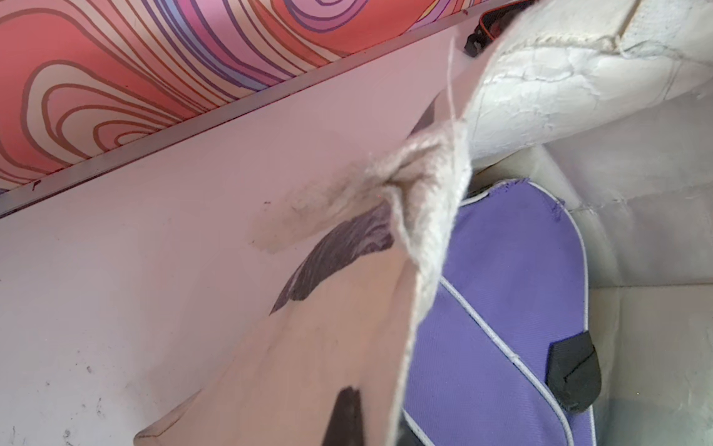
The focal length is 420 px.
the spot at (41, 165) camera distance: 43 centimeters.
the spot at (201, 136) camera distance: 47 centimeters.
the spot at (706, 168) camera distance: 26 centimeters.
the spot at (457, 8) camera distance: 68 centimeters.
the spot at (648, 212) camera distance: 31 centimeters.
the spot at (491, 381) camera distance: 26 centimeters.
